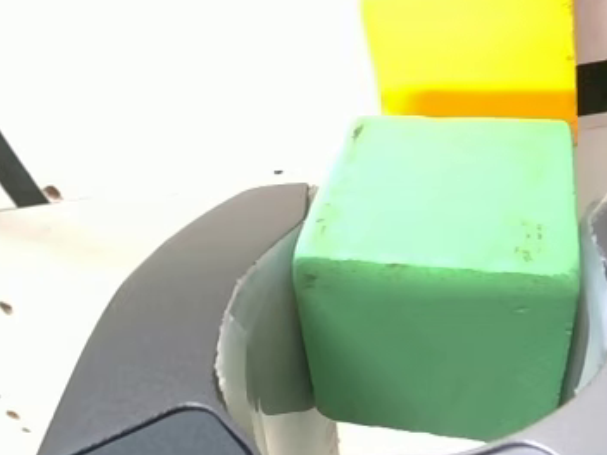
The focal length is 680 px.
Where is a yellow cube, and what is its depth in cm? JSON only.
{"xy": [473, 21], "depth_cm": 12.7}
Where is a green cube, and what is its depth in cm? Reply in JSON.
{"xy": [442, 271], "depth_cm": 9.2}
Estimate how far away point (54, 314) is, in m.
0.364
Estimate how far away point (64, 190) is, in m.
0.301
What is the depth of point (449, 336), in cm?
9.7
